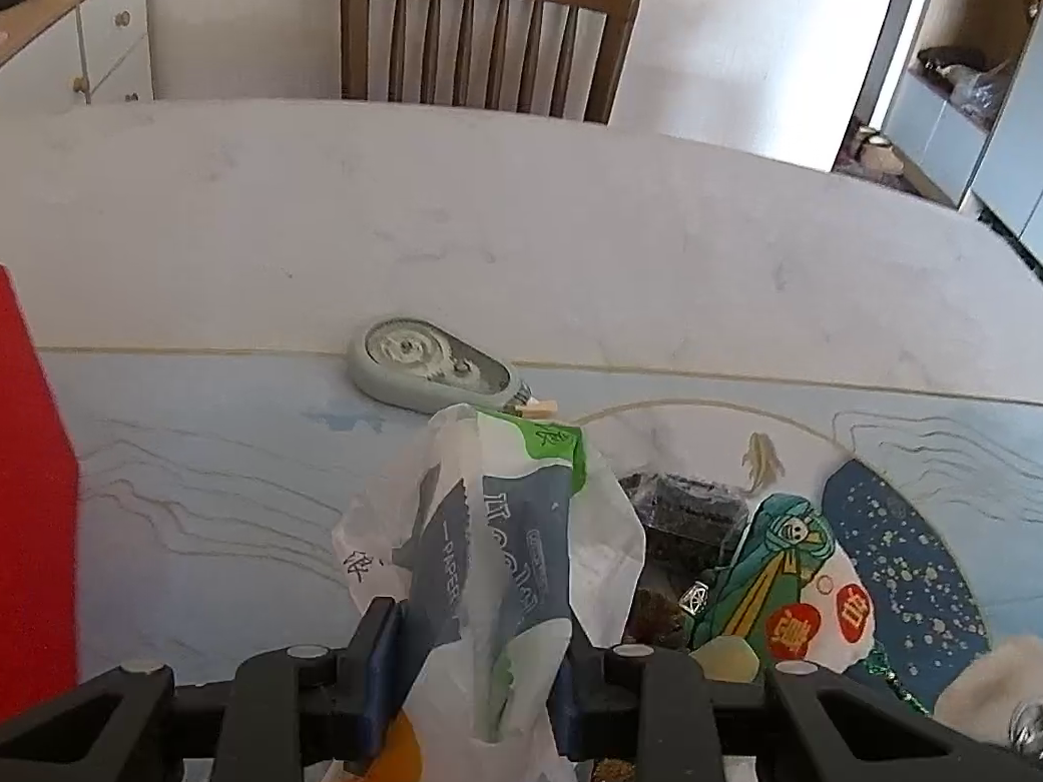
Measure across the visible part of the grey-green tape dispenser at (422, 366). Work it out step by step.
Physical span ≈ 8.1 cm
Edge pixels: (351, 345), (526, 399)
Apparent span = √((526 − 351)² + (399 − 345)²) = 183 px
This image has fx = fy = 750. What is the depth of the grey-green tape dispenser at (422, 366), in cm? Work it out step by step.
Depth = focal length × physical span ÷ apparent span = 750 × 8.1 ÷ 183 = 33.2 cm
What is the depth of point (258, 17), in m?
1.03
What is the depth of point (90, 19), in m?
0.76
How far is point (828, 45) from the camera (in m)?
1.11
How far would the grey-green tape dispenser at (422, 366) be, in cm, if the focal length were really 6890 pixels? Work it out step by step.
Depth = focal length × physical span ÷ apparent span = 6890 × 8.1 ÷ 183 = 305.0 cm
